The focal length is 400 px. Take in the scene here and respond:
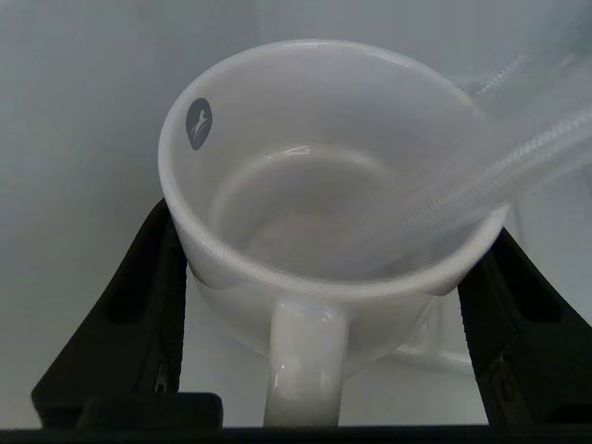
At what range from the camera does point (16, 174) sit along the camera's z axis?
0.978 feet

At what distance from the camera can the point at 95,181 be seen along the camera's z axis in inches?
11.58

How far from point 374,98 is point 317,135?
0.022 meters

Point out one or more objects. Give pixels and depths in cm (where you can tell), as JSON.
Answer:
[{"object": "cup", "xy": [315, 184], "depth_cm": 13.8}, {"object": "clear plastic packet", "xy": [555, 142]}]

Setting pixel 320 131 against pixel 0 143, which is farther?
pixel 0 143

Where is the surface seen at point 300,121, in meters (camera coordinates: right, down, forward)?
(0.001, -0.032, 0.128)

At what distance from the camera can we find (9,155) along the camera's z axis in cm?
29.6

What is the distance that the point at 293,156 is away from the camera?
136 mm

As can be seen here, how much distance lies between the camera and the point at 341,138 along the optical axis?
133 mm

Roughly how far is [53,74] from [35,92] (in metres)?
0.021

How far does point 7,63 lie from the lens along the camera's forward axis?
266 mm

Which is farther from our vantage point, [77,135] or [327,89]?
[77,135]

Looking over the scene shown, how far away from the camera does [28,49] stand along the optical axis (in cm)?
26.3

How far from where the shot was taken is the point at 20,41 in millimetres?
258

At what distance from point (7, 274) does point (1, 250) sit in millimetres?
24

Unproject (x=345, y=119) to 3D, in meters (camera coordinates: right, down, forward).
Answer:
(0.015, -0.032, 0.128)

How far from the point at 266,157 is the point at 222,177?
18mm
